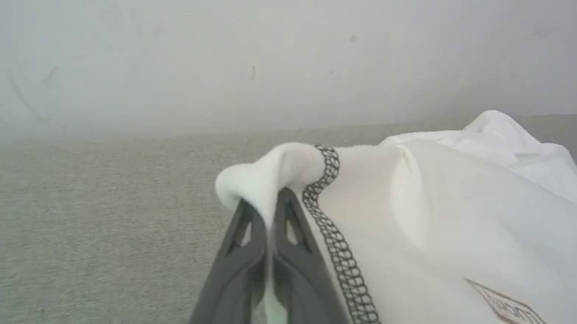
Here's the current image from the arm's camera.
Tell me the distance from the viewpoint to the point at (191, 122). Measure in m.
0.489
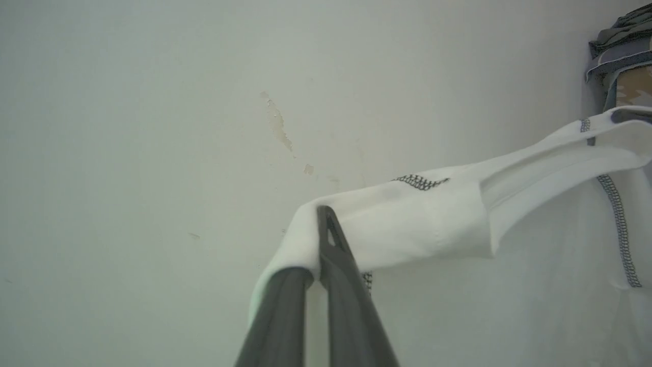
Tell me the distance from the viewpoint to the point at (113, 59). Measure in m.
0.259
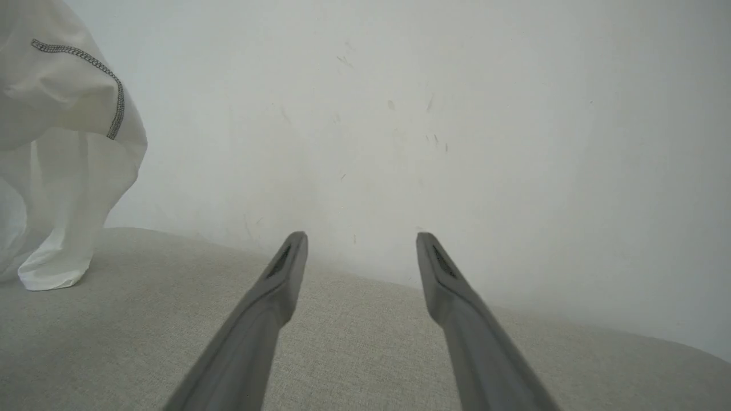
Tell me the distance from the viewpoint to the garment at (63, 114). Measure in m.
0.224
